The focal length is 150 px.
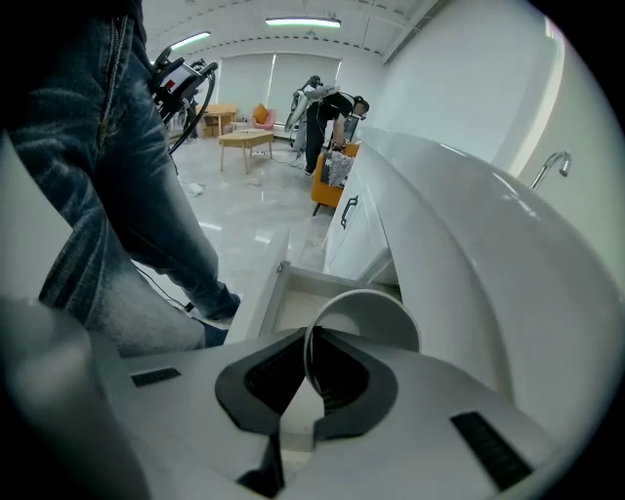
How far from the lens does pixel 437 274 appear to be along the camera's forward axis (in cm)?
11.0

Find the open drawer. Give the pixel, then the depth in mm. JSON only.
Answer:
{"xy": [290, 299], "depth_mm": 275}

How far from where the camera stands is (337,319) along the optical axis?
0.124 meters

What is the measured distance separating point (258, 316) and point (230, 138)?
2.133m

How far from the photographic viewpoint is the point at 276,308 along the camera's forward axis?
183 mm

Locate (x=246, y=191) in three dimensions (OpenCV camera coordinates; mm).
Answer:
(-695, -673, 1393)

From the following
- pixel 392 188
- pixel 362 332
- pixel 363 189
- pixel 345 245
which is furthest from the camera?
pixel 345 245

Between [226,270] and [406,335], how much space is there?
0.961 m

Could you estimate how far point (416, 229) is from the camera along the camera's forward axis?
0.494 feet

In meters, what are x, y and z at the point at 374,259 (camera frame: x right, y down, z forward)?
(0.112, 0.007, 0.251)

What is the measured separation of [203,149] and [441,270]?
3.808 meters

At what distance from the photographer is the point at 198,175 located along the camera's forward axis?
1.496m

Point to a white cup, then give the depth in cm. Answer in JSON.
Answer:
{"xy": [369, 315], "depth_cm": 11.9}

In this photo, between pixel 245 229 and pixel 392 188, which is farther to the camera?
pixel 245 229

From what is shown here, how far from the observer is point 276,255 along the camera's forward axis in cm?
17.4

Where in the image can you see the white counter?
[469,244]

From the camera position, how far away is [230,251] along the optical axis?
926 mm

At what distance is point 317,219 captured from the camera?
4.306ft

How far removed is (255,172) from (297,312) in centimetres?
203.4

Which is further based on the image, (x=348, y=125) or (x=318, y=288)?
(x=348, y=125)
